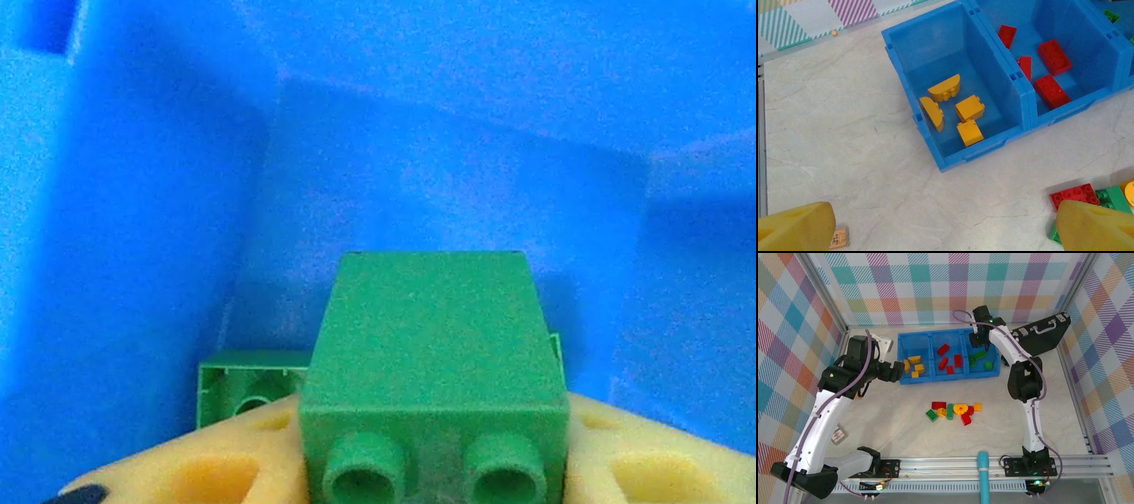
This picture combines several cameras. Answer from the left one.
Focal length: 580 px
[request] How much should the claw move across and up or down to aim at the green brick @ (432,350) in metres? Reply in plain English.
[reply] Shift 0.000 m left and 0.023 m up.
